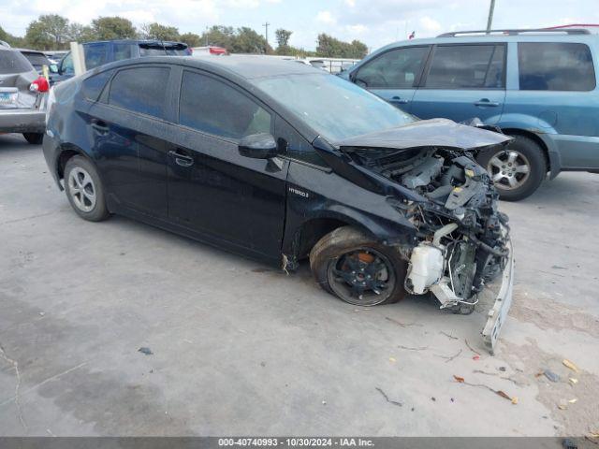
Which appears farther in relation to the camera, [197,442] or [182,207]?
[182,207]

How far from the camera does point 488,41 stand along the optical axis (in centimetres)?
580

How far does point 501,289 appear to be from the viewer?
3.08 m

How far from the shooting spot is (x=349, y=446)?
2217 millimetres

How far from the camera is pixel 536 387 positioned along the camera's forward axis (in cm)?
262

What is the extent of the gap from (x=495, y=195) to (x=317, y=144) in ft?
4.68

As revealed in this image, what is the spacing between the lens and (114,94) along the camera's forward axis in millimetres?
4242

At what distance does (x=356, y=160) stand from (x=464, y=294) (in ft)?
3.87

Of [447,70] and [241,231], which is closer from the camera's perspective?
[241,231]

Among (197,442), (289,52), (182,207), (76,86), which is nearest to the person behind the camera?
(197,442)

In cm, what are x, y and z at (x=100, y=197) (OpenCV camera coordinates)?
(-195, -26, 455)

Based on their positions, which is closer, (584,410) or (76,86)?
(584,410)

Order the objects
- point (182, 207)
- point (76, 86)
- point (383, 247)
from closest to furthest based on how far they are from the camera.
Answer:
point (383, 247) < point (182, 207) < point (76, 86)

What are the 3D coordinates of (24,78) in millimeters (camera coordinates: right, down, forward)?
(-4542, -2422, 7680)

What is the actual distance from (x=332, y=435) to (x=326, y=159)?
1733 millimetres

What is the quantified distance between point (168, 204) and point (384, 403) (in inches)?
96.4

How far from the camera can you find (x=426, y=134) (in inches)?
125

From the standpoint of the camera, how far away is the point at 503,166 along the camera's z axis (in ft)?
18.9

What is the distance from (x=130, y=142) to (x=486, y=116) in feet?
13.6

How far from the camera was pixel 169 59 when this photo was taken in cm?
393

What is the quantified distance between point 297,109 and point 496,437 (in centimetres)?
240

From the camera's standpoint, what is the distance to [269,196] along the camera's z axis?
3389 mm

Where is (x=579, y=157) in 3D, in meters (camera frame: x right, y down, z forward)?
(3.19, -0.76, 5.28)
